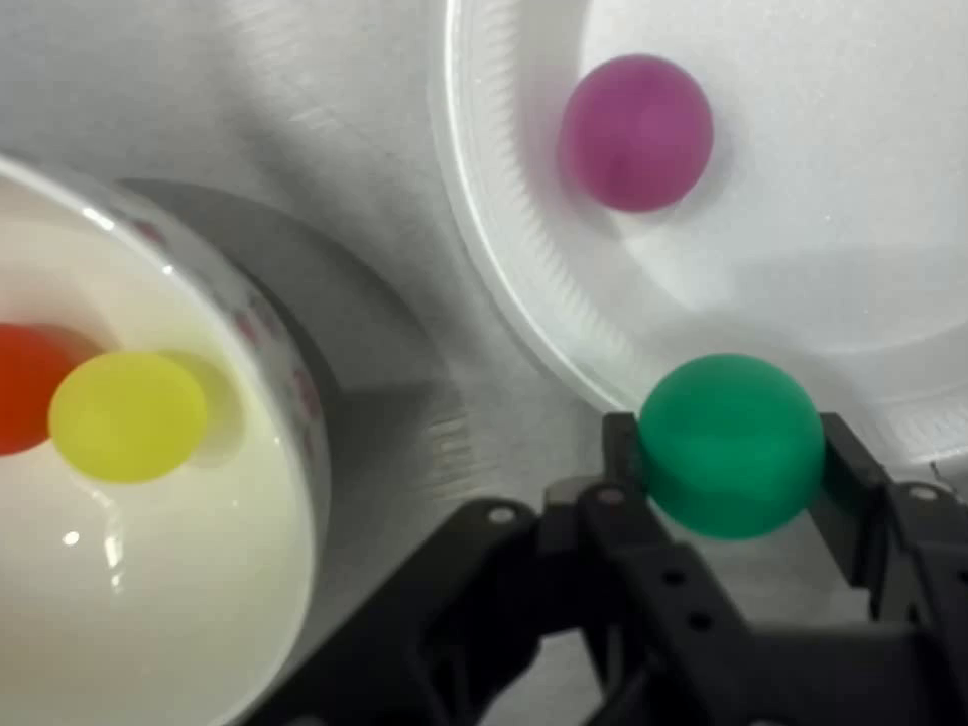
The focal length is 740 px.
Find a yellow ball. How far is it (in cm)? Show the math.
Location: (128, 415)
Edges: (128, 352), (128, 482)
Size in pixels = 482 - 352 = 130 px
Actual size ≈ 3.9 cm
Depth = focal length · actual size / size in pixels = 740 · 3.9 / 130 = 22.2 cm
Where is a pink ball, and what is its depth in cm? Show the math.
Location: (636, 132)
Edges: (636, 54), (636, 212)
Size in pixels = 212 - 54 = 158 px
Actual size ≈ 4.0 cm
Depth = focal length · actual size / size in pixels = 740 · 4.0 / 158 = 18.7 cm
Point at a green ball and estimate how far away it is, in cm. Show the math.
Location: (729, 450)
Edges: (721, 354), (744, 539)
Size in pixels = √((744 - 721)² + (539 - 354)²) = 186 px
Actual size ≈ 4.0 cm
Depth = focal length · actual size / size in pixels = 740 · 4.0 / 186 = 15.9 cm
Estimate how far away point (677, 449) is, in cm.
15.0
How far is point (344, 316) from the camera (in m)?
0.241
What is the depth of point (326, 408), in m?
0.253
